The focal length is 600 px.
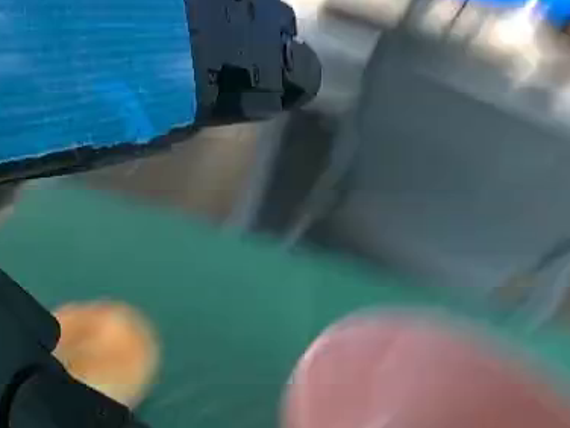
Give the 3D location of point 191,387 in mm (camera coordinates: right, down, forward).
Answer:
(-61, 115, 384)

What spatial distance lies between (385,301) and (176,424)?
0.252 metres

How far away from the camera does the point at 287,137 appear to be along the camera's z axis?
162.5cm

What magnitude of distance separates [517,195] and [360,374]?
80.9cm

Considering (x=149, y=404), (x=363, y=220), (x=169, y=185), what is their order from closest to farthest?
(x=149, y=404)
(x=363, y=220)
(x=169, y=185)

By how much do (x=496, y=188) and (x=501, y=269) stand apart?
16.2 cm

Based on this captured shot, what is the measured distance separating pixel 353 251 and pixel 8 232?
0.915 meters

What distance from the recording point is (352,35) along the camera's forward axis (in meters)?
1.246

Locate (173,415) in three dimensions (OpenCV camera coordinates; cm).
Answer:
(-6.9, 12.6, 36.1)

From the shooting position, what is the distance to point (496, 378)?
365mm

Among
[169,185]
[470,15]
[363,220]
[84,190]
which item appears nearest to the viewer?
[84,190]

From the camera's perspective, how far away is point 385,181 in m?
1.171

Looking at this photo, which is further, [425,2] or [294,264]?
[425,2]

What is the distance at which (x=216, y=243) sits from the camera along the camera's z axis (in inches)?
21.21

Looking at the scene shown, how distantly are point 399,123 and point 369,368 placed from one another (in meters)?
0.806

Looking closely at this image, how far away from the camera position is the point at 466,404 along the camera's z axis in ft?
1.211

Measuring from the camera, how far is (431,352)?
1.200 ft

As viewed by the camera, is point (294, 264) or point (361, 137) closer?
point (294, 264)

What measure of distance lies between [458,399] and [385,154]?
0.813 metres

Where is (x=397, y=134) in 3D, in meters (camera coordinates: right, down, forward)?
(0.200, -0.143, 1.117)

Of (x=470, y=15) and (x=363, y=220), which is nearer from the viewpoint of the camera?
(x=363, y=220)

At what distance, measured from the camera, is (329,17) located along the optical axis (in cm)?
130.2

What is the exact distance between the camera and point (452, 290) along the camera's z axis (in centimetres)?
119.7
